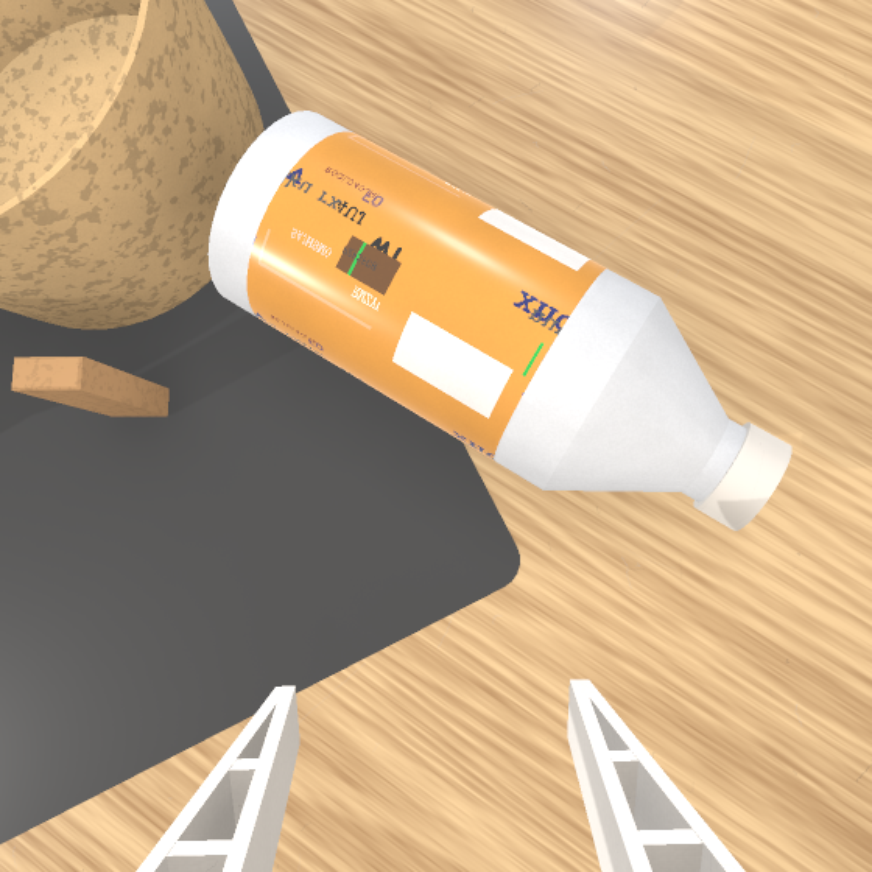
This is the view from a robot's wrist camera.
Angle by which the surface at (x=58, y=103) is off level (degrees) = 0 deg
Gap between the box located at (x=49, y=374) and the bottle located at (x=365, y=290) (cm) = 4.3 centimeters
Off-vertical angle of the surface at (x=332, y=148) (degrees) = 56 deg
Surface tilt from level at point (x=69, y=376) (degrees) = 1 deg
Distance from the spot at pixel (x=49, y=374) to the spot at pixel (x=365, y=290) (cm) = 10.4 centimeters
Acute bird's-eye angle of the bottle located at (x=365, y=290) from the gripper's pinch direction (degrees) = 33 deg
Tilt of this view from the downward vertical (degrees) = 10 deg
